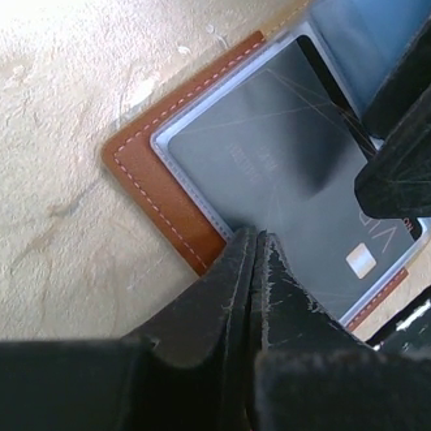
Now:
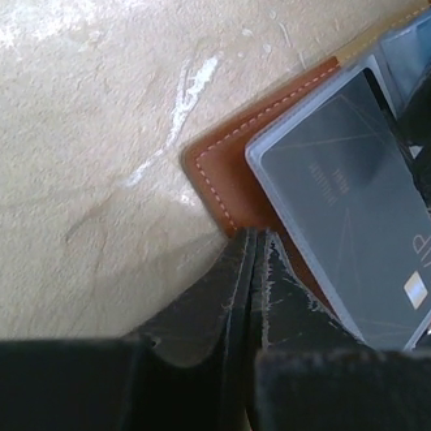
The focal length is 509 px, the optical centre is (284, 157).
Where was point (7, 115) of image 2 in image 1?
out of view
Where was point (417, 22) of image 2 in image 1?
moved
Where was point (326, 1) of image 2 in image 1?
[269, 8]
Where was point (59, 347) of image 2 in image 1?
on the gripper
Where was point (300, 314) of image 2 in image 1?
on the gripper
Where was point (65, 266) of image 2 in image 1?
[12, 296]
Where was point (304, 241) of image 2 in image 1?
hidden
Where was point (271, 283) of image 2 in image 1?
on the gripper
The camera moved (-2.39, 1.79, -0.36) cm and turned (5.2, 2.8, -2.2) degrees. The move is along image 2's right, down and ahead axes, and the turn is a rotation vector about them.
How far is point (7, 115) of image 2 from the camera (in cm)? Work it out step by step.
Same point in image 1: out of view, so can't triangulate
Estimated depth ≈ 12.1 cm
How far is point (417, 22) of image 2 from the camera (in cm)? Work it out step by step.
Same point in image 1: it moved, so can't triangulate
Estimated depth ≈ 17.1 cm
